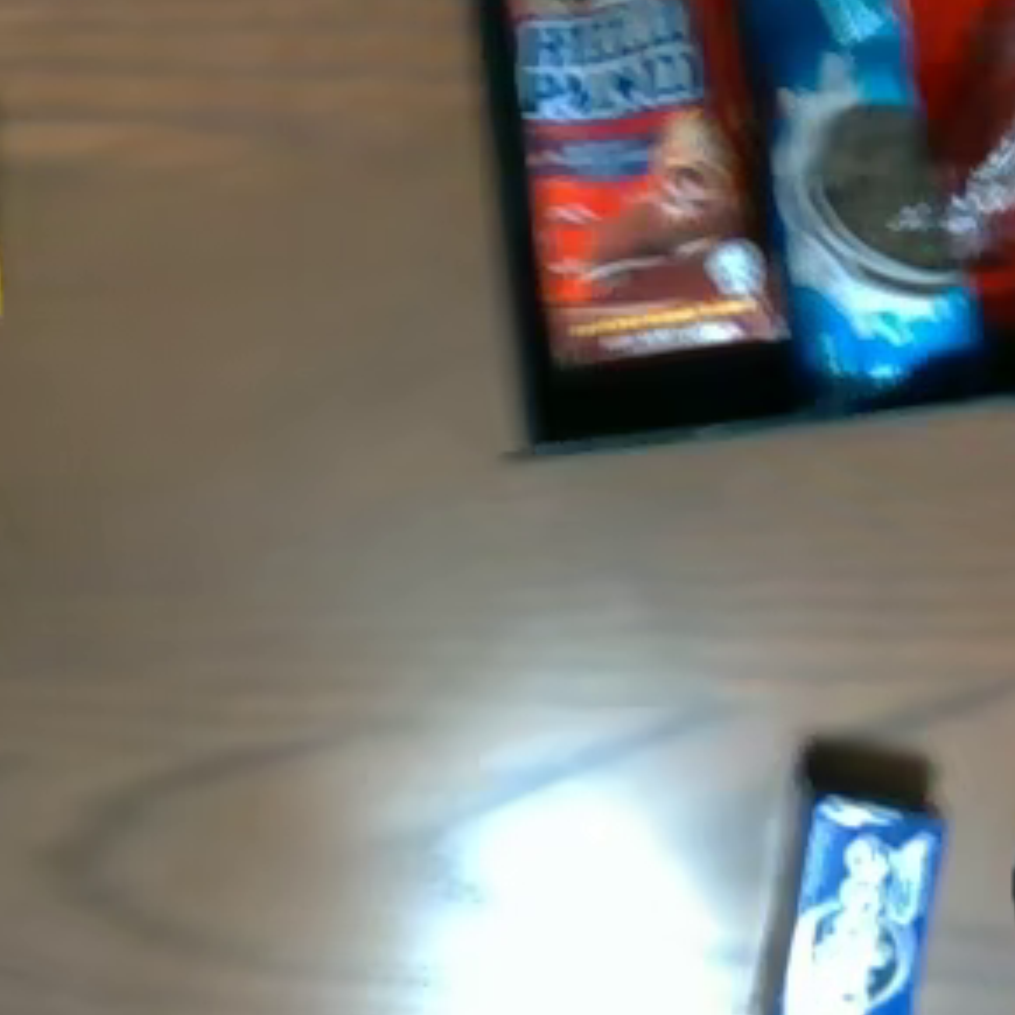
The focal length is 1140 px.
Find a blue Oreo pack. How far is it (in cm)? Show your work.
Position in the image: (848, 985)
Endpoints: (797, 917), (925, 940)
Size in the image = sqrt((925 - 797)**2 + (940 - 917)**2) = 130 px
Real size ~ 3.5 cm
Distance = focal length * real size / size in the image = 1140 * 3.5 / 130 = 30.7 cm
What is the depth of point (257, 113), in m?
0.349
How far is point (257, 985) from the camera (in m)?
0.349
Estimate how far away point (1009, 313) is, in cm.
30.0
